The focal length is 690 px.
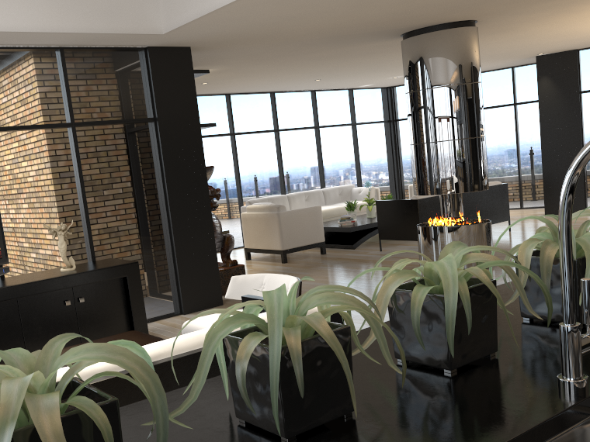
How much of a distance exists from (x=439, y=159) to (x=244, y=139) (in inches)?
211

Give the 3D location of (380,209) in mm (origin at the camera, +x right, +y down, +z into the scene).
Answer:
(1233, -157, 9930)

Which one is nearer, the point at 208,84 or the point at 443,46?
the point at 443,46

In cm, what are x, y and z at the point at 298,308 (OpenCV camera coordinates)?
(1, 14, 106)

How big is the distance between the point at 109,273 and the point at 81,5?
228 centimetres

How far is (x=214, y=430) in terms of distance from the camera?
3.54 ft

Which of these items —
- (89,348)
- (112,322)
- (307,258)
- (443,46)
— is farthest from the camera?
(307,258)

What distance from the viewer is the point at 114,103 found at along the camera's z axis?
6737 millimetres

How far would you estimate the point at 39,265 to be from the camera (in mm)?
6274

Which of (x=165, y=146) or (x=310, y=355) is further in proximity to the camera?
(x=165, y=146)

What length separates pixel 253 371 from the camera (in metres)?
1.04

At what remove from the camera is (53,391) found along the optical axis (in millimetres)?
856

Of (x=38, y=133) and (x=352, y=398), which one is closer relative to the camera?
(x=352, y=398)

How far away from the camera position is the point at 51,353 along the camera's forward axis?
34.8 inches

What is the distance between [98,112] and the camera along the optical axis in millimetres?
6632

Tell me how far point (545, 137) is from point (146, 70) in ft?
25.4

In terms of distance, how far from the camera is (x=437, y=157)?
7776 millimetres

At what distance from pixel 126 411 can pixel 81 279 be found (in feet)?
15.6

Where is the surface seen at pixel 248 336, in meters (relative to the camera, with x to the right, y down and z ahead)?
(-0.07, 0.17, 1.02)

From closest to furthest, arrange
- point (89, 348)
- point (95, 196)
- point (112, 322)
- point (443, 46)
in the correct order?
point (89, 348) < point (112, 322) < point (95, 196) < point (443, 46)

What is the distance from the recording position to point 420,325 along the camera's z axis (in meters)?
1.27

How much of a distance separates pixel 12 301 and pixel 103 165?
69.0 inches

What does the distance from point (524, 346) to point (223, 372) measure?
60 cm
